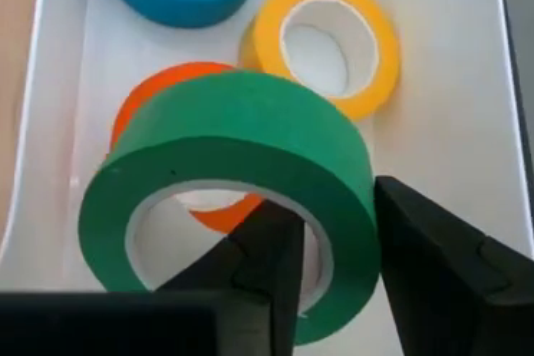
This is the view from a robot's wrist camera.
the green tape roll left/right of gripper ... Left
